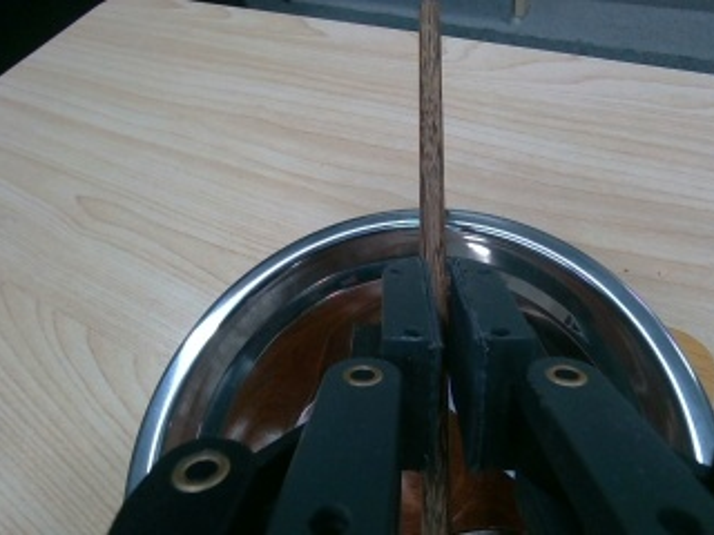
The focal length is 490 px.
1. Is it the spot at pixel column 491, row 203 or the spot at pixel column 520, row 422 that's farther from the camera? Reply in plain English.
That would be the spot at pixel column 491, row 203.
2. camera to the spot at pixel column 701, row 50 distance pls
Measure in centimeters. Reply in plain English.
107.1 cm or so.
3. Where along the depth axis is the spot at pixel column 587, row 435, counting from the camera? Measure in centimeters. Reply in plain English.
Around 5.7 cm.
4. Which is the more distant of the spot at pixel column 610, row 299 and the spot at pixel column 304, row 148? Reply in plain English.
Looks like the spot at pixel column 304, row 148.
